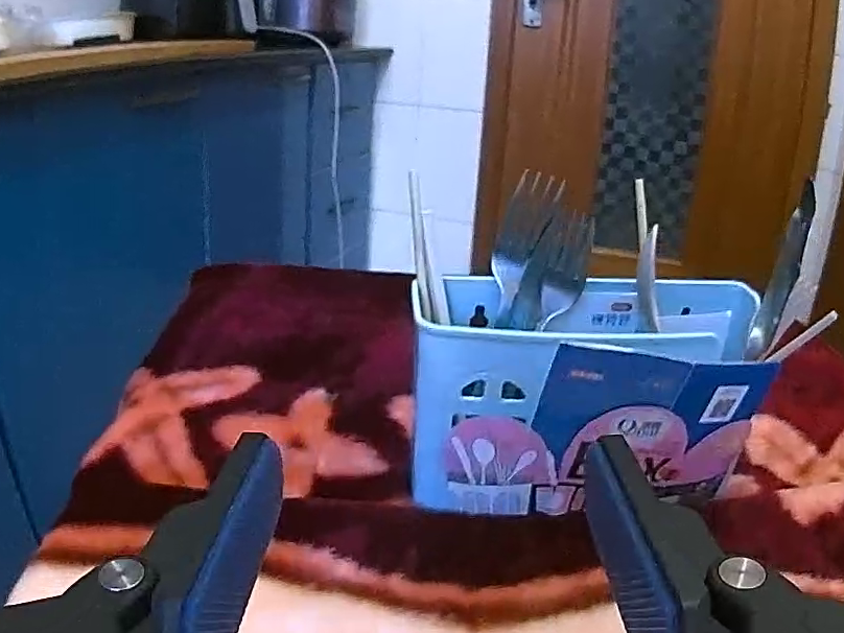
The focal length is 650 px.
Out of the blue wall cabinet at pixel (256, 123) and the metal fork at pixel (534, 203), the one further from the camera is the blue wall cabinet.
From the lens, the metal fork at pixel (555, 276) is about 32.8 centimeters away.
